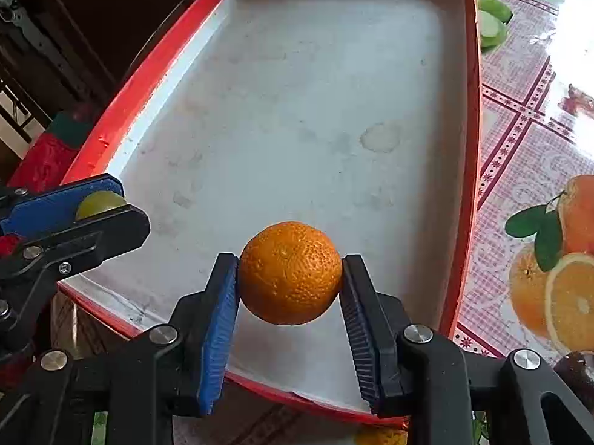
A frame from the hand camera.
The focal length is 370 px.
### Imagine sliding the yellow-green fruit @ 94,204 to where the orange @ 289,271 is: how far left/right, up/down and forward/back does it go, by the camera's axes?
Right by 81mm; down by 15mm; back by 35mm

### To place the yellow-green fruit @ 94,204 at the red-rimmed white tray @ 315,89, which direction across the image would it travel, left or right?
Right

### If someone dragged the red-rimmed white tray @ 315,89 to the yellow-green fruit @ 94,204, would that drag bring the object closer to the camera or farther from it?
Closer

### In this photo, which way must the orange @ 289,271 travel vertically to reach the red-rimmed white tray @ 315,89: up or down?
Up

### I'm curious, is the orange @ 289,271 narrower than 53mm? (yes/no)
Yes

